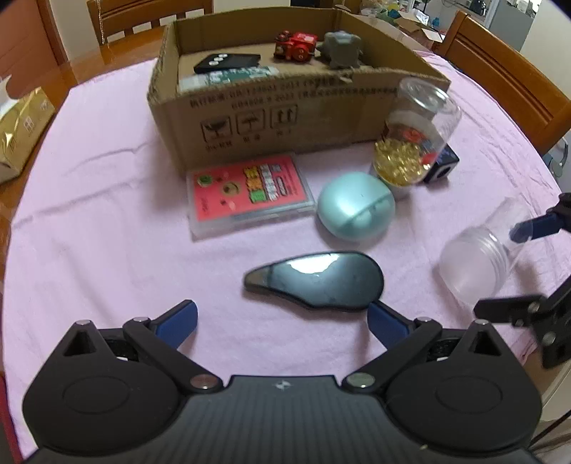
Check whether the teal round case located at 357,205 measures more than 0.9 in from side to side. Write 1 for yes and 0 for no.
1

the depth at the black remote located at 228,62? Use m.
0.246

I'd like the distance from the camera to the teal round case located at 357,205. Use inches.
6.6

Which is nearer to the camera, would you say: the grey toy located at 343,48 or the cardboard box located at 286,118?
cardboard box

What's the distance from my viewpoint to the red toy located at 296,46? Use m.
0.255

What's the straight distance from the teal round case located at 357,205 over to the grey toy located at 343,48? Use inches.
8.0

